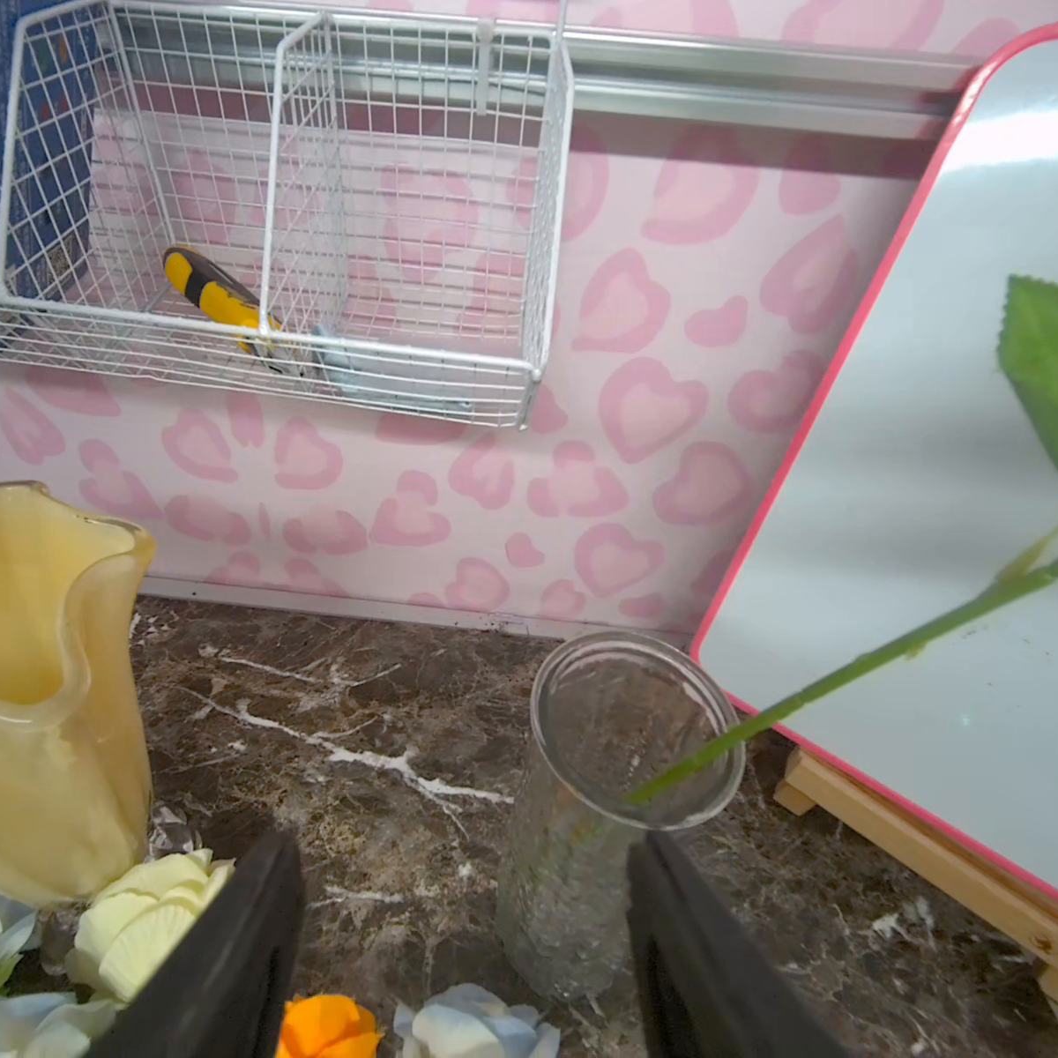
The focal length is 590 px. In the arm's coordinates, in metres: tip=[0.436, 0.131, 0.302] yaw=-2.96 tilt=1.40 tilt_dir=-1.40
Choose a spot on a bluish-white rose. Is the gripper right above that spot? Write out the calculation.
Bluish-white rose: at (465, 1023)
Going straight down, the gripper lands: below the picture
Offset right in the picture: about 0.008 m
Offset up in the picture: about 0.046 m
Picture right, in the arm's axes = (cos(yaw), sin(yaw)) = (cos(-2.96), sin(-2.96)) = (-0.984, -0.181)
Picture up, in the arm's axes = (-sin(yaw), cos(yaw)) = (0.181, -0.984)
Move = offset right * picture right + offset up * picture up = 0.008 * (-0.984, -0.181) + 0.046 * (0.181, -0.984) = (0.000, -0.047) m
New position = tip + move = (0.436, 0.131) + (0.000, -0.047) = (0.436, 0.084) m
Length of the move = sqrt(0.000^2 + (-0.047)^2) = 0.047 m
Lined up (within 0.02 m)? 0.047 >= 0.02, so no
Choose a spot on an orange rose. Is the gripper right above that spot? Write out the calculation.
Orange rose: at (341, 1023)
Going straight down, the gripper lands: below the picture
Offset right in the picture: about -0.048 m
Offset up in the picture: about 0.045 m
Picture right, in the arm's axes = (cos(yaw), sin(yaw)) = (cos(-2.96), sin(-2.96)) = (-0.984, -0.181)
Picture up, in the arm's axes = (-sin(yaw), cos(yaw)) = (0.181, -0.984)
Move = offset right * picture right + offset up * picture up = -0.048 * (-0.984, -0.181) + 0.045 * (0.181, -0.984) = (0.055, -0.036) m
New position = tip + move = (0.436, 0.131) + (0.055, -0.036) = (0.491, 0.095) m
Length of the move = sqrt(0.055^2 + (-0.036)^2) = 0.066 m
Lined up (within 0.02 m)? 0.066 >= 0.02, so no
